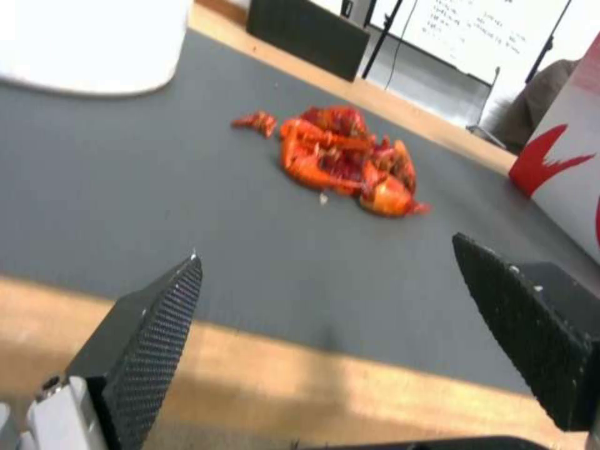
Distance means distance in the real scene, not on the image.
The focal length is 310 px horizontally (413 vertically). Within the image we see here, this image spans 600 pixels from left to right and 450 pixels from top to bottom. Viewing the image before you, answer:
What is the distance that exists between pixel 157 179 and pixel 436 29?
8.829 ft

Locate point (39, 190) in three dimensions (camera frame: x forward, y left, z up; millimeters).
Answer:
(138, 119, 14)

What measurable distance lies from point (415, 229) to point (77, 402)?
9.68 inches

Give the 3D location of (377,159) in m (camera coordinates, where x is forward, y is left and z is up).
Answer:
(0.283, -0.073, 0.049)

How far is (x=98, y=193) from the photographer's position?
0.150 meters

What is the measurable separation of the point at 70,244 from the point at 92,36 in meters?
0.115

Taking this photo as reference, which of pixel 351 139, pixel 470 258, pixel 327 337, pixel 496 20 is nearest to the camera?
pixel 470 258

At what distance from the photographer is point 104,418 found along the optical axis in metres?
0.066

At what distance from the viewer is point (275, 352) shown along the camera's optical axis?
128mm

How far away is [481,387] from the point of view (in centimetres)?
15.9

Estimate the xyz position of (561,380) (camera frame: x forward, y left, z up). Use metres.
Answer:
(0.072, -0.063, -0.027)

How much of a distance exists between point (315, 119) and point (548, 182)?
0.414 meters

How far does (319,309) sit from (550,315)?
3.78 inches

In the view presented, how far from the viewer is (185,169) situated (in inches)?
7.52

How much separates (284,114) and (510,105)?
6.360 feet

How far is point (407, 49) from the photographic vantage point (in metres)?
2.520

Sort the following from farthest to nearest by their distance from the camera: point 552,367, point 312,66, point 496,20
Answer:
point 496,20 > point 312,66 > point 552,367

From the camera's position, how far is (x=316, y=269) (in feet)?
0.569

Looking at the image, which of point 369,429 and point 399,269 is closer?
point 369,429

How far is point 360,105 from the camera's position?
1.662ft

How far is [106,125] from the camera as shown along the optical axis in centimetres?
19.0

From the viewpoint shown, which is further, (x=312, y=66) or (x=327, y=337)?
(x=312, y=66)

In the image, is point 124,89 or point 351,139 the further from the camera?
point 351,139
